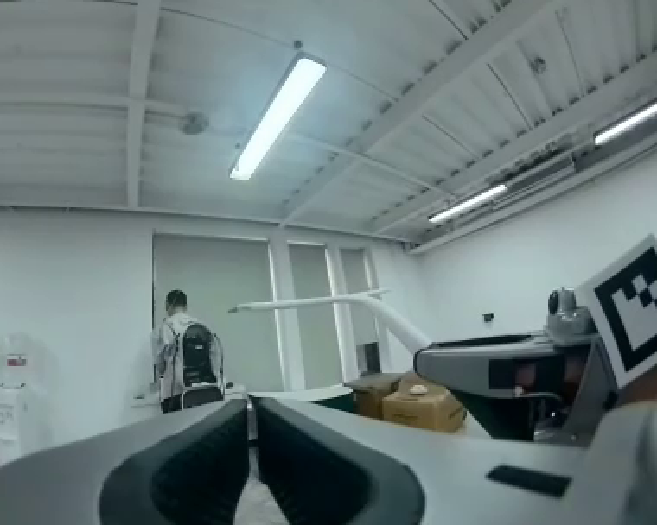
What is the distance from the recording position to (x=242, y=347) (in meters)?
2.815

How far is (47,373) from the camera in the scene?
4.329 feet

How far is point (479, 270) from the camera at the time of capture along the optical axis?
457.0cm

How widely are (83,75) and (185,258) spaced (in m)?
2.079

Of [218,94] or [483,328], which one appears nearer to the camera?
[218,94]

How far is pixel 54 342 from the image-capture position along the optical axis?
144.2 centimetres

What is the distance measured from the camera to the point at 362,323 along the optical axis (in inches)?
160.06

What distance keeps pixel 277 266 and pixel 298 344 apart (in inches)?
40.37

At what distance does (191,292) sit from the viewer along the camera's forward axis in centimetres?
258.0

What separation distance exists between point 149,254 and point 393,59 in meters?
2.798

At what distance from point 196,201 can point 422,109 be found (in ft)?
7.705

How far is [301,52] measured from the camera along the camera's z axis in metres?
1.158

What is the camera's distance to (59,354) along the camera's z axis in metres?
1.447

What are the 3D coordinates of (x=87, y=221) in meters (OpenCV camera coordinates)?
(-2.430, -0.450, 1.918)

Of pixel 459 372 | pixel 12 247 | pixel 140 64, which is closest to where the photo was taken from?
pixel 459 372

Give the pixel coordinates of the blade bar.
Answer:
(312,301)

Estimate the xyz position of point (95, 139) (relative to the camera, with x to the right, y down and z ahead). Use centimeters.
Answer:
(-174.6, -102.6, 139.8)

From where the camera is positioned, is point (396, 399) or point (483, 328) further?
point (483, 328)
